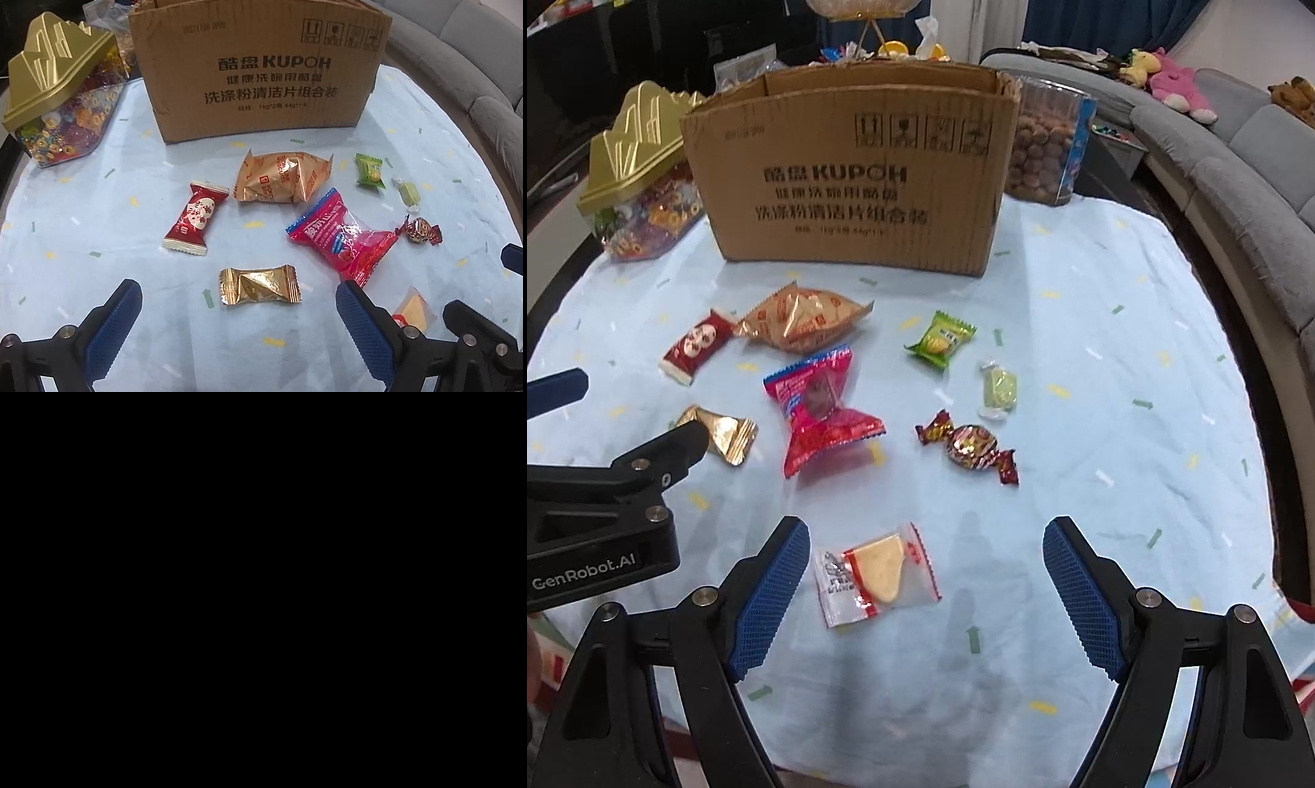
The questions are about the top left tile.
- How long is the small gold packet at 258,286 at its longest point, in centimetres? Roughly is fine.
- around 6 centimetres
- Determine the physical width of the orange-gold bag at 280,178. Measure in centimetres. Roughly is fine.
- Somewhere near 4 centimetres.
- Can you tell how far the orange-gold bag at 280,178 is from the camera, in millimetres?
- 183 millimetres or so.
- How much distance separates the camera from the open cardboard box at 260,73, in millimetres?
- That's 187 millimetres.
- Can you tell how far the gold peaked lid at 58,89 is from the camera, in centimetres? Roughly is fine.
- It's 17 centimetres away.
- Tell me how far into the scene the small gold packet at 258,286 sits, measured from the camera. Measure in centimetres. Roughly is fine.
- It's about 16 centimetres away.
